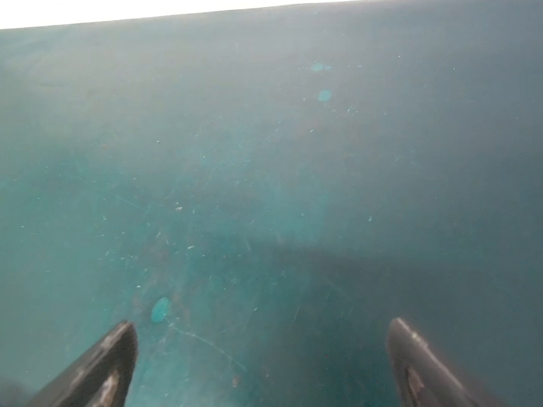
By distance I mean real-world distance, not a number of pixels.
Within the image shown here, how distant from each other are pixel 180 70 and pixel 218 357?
31.0 cm

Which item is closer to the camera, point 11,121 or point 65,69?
point 11,121

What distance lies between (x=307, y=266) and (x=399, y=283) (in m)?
0.06

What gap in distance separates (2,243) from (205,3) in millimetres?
394

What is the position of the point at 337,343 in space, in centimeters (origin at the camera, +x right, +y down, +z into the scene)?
(3.8, 7.6, 15.7)

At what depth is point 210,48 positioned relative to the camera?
338 millimetres

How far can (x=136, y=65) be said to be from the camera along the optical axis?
0.34 metres

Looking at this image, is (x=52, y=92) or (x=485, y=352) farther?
(x=52, y=92)

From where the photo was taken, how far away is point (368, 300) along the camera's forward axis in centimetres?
16.6

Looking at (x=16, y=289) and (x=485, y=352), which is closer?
(x=485, y=352)

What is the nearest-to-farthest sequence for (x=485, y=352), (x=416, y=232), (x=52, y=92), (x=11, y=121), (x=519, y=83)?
1. (x=485, y=352)
2. (x=416, y=232)
3. (x=519, y=83)
4. (x=11, y=121)
5. (x=52, y=92)

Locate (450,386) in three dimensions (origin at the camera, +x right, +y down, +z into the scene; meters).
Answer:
(0.043, 0.041, 0.067)

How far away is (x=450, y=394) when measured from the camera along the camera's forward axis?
2.59 inches

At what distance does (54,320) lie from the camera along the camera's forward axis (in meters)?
0.18

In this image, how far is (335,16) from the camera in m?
0.33

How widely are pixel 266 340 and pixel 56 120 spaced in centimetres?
35.6

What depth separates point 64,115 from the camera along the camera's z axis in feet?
1.01

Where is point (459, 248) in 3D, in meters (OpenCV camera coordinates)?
(0.118, 0.026, 0.175)

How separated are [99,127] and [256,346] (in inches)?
11.19

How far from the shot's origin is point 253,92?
10.95 inches

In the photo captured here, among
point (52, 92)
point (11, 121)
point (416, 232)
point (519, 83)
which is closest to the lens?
point (416, 232)

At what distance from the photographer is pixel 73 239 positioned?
0.21m

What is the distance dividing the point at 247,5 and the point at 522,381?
45.9cm
